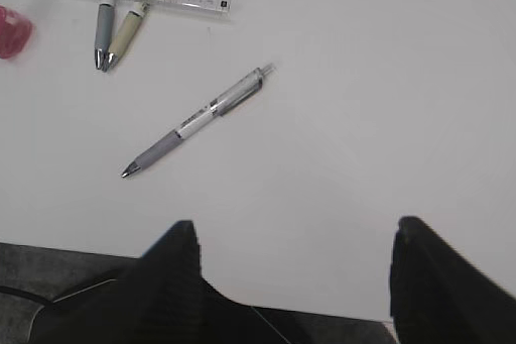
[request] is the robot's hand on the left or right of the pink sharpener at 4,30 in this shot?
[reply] Right.
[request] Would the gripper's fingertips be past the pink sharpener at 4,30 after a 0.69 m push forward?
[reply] Yes.
